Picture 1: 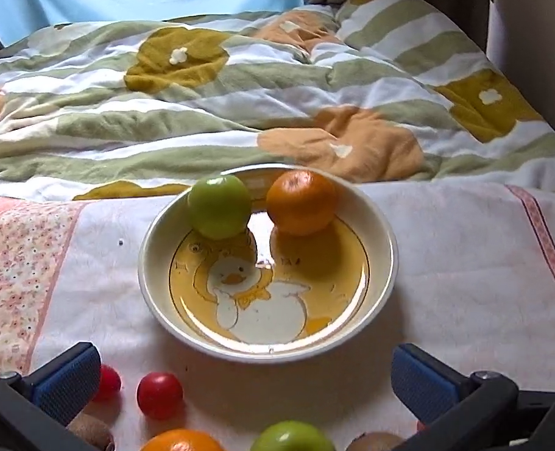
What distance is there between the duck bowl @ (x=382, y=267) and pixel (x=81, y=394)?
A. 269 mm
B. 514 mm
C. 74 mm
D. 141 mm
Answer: A
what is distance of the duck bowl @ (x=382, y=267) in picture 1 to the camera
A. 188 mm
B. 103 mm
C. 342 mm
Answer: C
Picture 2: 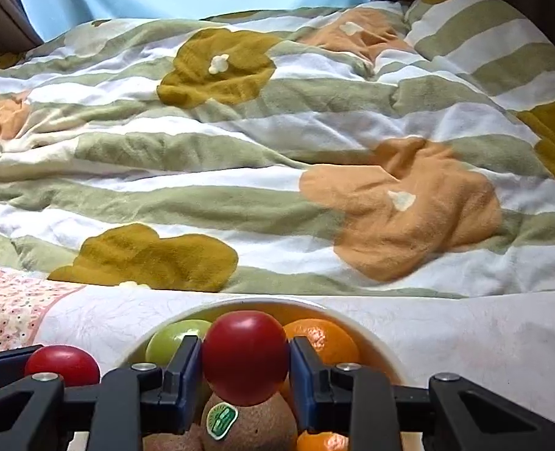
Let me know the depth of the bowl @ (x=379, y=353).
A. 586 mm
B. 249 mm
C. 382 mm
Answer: B
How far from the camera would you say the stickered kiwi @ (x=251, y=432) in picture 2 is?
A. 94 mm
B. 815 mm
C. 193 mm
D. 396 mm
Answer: C
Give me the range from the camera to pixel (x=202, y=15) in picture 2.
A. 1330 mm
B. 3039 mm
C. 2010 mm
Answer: A
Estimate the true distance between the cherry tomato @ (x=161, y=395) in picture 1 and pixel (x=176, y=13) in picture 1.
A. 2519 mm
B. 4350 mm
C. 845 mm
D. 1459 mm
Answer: D
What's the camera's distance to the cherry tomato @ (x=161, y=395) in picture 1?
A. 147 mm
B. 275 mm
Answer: B
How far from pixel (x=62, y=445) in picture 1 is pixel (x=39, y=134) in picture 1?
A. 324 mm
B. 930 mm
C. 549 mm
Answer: B
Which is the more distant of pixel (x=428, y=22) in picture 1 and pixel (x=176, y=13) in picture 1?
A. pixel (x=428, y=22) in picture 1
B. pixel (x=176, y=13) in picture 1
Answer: B
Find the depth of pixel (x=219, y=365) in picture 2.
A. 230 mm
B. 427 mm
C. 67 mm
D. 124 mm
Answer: D
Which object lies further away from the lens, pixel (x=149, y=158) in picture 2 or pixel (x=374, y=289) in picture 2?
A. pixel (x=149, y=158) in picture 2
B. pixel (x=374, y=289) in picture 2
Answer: A
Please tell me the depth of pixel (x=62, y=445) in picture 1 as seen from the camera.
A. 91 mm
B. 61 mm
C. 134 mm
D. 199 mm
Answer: B
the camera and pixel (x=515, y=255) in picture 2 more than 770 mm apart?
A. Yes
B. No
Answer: B
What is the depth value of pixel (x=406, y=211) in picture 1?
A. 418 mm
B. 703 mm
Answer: A
